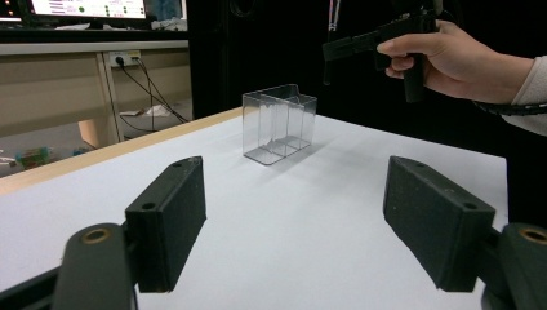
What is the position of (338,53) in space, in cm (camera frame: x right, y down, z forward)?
(9.1, -14.1, 38.8)

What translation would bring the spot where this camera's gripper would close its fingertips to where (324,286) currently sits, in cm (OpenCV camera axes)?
(3.5, 10.8, 13.1)

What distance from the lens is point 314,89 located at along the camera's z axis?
1279 mm

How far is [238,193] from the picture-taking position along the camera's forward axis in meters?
0.366

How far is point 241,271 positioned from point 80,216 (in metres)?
0.198

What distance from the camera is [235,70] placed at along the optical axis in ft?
5.115

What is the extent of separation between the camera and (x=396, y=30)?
342mm

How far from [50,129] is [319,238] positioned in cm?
250.2

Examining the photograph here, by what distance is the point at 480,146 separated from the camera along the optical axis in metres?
0.941

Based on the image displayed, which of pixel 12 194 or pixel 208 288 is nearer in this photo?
pixel 208 288

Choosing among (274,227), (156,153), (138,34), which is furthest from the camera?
(138,34)

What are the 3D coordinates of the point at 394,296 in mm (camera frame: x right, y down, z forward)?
(103, 121, 238)

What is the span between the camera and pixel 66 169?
16.99 inches

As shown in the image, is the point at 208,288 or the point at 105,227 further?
the point at 208,288

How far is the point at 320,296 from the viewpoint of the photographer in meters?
0.235

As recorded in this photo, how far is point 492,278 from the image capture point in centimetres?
6.4

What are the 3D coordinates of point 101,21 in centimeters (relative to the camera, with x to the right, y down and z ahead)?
(-108.4, -84.1, 174.8)

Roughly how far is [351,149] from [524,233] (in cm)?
45.6

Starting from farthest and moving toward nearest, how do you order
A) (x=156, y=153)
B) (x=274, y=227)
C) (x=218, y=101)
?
(x=218, y=101), (x=156, y=153), (x=274, y=227)

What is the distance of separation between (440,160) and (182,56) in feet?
5.699

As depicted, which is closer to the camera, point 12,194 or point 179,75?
point 12,194

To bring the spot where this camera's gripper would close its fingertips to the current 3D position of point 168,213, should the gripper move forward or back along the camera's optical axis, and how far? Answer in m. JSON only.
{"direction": "back", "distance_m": 0.045}

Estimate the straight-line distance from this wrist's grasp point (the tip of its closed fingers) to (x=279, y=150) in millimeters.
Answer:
331

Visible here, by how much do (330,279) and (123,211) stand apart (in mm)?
240

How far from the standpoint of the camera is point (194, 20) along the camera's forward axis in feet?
4.640

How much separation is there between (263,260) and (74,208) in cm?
22.9

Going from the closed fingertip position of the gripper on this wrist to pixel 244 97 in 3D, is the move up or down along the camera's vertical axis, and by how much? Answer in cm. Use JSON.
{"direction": "up", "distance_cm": 9.2}
